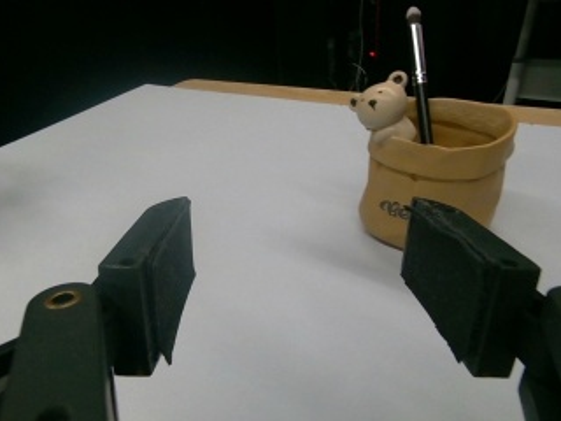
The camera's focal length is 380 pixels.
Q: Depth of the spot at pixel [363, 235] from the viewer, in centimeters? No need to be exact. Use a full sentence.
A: The spot at pixel [363, 235] appears at a camera distance of 27 cm.
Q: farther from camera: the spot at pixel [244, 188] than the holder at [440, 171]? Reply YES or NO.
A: YES
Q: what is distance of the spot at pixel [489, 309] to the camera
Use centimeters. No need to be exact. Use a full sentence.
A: Looking through the camera, the spot at pixel [489, 309] is about 7 cm away.
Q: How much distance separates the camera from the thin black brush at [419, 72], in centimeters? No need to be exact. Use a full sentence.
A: The thin black brush at [419, 72] sits 24 cm from the camera.
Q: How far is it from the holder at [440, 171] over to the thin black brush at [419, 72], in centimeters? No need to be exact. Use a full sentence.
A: The straight-line distance between the holder at [440, 171] and the thin black brush at [419, 72] is 8 cm.
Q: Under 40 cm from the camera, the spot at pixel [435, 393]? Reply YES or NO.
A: YES
